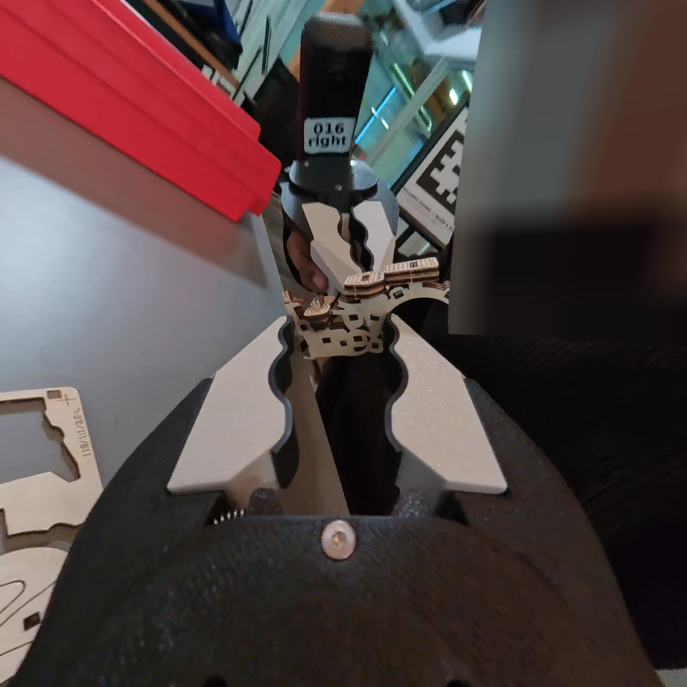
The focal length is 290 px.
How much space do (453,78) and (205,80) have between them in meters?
4.320

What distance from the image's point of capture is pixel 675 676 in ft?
0.951

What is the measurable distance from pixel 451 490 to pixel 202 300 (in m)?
0.237

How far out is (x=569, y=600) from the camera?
0.152 feet

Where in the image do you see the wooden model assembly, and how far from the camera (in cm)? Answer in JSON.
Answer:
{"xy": [356, 316], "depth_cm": 14.0}

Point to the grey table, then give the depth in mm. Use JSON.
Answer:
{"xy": [111, 297], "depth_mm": 182}

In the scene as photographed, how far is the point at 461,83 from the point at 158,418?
4.773m

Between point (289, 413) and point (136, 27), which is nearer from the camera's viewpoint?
point (289, 413)

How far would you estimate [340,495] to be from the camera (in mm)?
199

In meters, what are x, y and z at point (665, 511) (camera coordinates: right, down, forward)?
(0.176, 0.092, 0.158)

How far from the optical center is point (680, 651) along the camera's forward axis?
0.151 metres

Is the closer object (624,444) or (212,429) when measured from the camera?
(212,429)

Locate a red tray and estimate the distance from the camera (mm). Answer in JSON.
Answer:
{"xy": [130, 104], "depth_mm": 288}

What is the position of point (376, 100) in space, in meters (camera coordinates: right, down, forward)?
(0.547, -4.028, 4.768)

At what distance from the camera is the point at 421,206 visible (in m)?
0.801

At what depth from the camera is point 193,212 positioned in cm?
33.8

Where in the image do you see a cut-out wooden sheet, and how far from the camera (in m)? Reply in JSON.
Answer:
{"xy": [44, 464], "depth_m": 0.110}

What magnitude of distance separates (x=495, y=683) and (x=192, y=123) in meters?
0.432

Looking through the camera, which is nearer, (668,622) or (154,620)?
(154,620)

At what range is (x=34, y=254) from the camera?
0.165 m

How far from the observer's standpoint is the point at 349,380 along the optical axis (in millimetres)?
309
